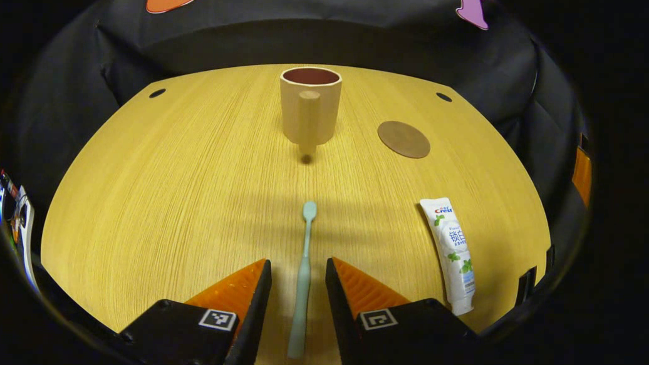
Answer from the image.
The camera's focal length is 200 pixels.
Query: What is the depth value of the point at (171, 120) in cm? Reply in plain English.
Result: The distance from the camera to the point at (171, 120) is 27 cm.
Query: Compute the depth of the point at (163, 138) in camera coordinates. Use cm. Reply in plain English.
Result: From the lens, the point at (163, 138) is about 24 cm away.
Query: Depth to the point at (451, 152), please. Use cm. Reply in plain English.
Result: The z-distance from the camera to the point at (451, 152) is 29 cm.
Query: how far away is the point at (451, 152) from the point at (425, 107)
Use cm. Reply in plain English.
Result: Going straight from the point at (425, 107) to the point at (451, 152) covers 16 cm.
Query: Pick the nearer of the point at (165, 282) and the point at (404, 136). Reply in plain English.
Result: Between the point at (165, 282) and the point at (404, 136), the one more in the foreground is the point at (165, 282).
